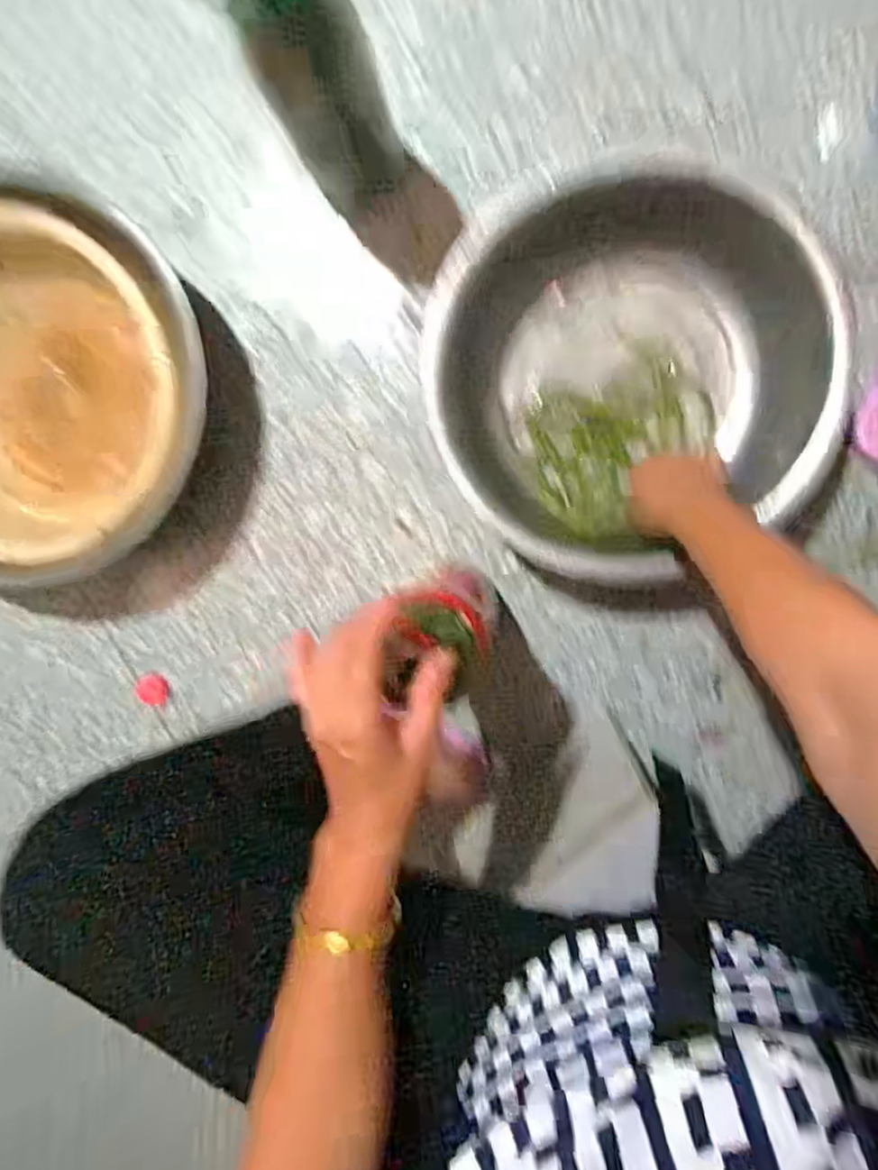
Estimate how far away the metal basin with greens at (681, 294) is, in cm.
64.8
